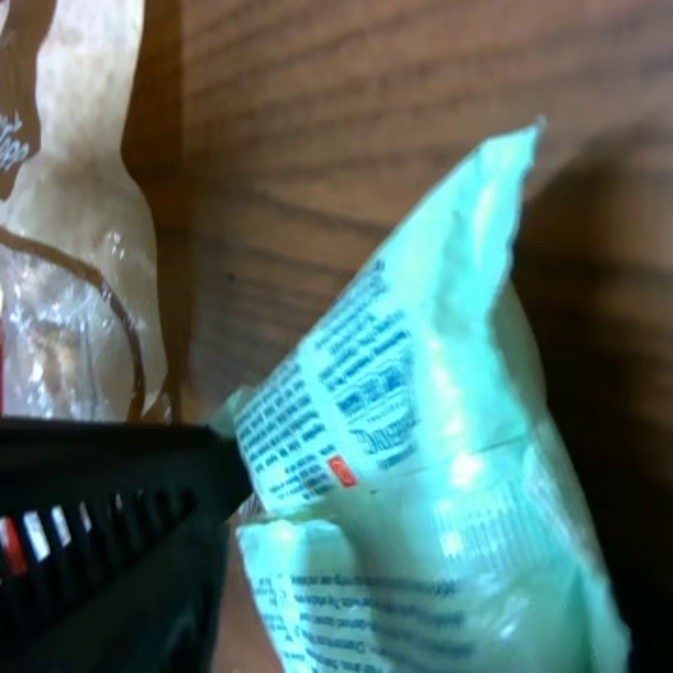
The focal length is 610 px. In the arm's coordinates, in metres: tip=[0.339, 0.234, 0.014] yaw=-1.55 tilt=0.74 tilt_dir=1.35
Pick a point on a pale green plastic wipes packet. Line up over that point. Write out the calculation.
Pale green plastic wipes packet: pixel (419, 543)
Spot straight below the gripper: (393, 556)
Offset right in the picture ≈ 0.011 m
Offset up in the picture ≈ 0.012 m
Picture right, in the arm's axes = (cos(yaw), sin(yaw)) = (cos(-1.55), sin(-1.55)) = (0.021, -1.000)
Picture up, in the arm's axes = (-sin(yaw), cos(yaw)) = (1.000, 0.021)
Move = offset right · picture right + offset up · picture up = 0.011 · (0.021, -1.000) + 0.012 · (1.000, 0.021) = (0.012, -0.011) m
New position = tip + move = (0.339, 0.234) + (0.012, -0.011) = (0.351, 0.223) m
Distance to move = √(0.012² + (-0.011)²) = 0.016 m
Lined up to begin with (within 0.02 m)? 0.016 < 0.02, so yes
